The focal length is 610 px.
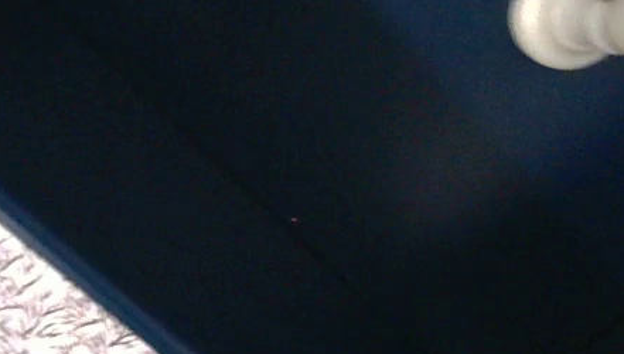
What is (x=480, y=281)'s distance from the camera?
4.28 inches

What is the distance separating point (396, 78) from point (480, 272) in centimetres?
3.7

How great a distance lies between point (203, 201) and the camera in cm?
8.6

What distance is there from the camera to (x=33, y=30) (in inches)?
3.12

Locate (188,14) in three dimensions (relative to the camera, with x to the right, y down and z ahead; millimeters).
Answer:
(-19, -25, 92)

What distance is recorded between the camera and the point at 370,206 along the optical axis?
0.103 meters

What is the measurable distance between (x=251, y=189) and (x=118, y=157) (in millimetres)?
29

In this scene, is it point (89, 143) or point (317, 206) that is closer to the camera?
point (89, 143)

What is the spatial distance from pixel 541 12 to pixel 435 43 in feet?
0.049

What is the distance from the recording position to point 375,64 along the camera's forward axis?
0.315 ft

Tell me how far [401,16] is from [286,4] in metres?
0.017

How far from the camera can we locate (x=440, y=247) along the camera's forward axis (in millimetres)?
106

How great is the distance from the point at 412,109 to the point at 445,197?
1.6cm

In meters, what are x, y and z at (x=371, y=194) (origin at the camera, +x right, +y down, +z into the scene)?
(0.009, 0.003, 0.102)

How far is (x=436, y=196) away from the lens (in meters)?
0.103

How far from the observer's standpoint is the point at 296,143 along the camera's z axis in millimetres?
99

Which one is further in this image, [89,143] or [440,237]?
[440,237]

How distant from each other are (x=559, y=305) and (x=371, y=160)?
0.043 meters

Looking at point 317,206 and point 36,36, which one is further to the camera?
point 317,206

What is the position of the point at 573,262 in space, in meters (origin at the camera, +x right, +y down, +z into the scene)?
(0.044, 0.015, 0.109)

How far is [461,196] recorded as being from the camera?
104mm
